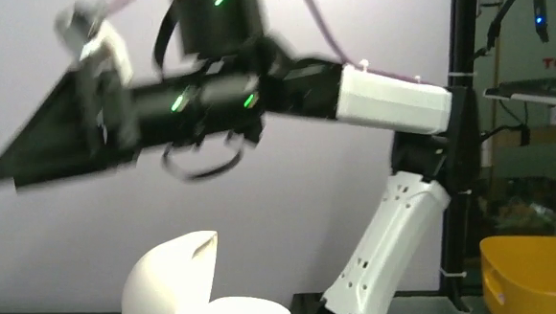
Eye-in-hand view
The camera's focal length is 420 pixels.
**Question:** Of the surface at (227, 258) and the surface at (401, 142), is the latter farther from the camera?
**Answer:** No

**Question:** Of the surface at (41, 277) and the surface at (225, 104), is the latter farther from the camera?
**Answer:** No

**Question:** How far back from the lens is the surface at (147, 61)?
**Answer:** 28.6 inches

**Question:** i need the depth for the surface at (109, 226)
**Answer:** 30.7 inches

